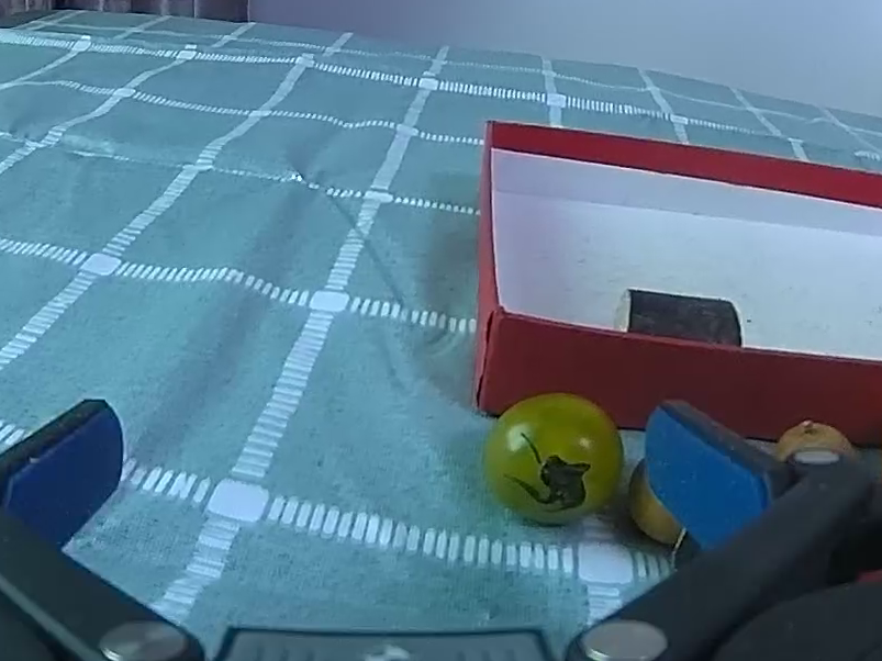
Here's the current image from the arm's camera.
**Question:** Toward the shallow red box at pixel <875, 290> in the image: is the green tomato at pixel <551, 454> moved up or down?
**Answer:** Up.

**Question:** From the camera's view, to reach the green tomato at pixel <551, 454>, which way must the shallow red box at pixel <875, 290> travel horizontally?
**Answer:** Left.

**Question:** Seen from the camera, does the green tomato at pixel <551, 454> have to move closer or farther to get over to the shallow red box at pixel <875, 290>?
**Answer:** Farther.

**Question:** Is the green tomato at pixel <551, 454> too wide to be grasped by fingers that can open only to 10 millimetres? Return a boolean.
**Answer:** True

